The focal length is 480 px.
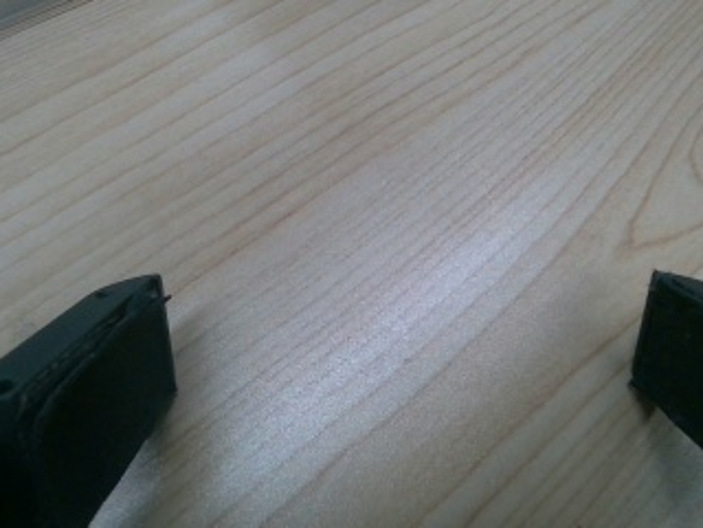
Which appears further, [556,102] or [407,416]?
[556,102]

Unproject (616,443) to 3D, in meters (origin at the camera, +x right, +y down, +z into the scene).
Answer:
(0.050, 0.034, 0.089)

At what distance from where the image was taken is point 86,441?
0.065 meters

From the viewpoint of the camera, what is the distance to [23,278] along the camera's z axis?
0.107m

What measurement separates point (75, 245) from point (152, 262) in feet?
0.065

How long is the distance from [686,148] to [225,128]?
0.390ft

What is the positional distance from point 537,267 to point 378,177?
4.3 centimetres

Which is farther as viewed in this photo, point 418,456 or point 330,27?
point 330,27

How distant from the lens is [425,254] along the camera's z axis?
0.108 metres

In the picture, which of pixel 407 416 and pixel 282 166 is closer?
pixel 407 416

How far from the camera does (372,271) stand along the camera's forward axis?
0.106m

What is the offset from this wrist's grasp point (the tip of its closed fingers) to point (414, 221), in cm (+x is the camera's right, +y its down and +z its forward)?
(0.5, -1.8, -0.1)

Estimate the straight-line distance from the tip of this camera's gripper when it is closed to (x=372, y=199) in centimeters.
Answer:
2.4

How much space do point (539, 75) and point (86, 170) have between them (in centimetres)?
12.4

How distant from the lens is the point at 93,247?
11.1cm

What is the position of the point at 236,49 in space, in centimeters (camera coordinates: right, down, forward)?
(-3.4, -6.3, 13.9)

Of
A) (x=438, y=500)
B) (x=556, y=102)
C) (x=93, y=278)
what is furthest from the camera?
(x=556, y=102)

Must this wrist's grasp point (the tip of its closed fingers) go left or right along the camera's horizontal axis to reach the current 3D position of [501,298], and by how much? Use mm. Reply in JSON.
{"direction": "right", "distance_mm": 23}

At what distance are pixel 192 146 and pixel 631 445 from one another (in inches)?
4.69

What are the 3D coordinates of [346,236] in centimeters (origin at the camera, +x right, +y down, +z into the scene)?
(-0.1, -0.6, 11.1)

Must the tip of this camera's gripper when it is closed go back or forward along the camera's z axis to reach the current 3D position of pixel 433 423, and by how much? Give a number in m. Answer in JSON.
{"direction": "back", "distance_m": 0.022}

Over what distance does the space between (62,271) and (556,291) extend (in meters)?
0.110

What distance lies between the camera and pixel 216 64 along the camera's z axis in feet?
0.447

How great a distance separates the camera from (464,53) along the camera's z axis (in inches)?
5.39

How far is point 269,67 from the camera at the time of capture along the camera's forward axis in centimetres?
13.6

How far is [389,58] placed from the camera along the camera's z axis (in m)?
0.137

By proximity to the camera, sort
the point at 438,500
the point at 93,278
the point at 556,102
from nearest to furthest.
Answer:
the point at 438,500
the point at 93,278
the point at 556,102
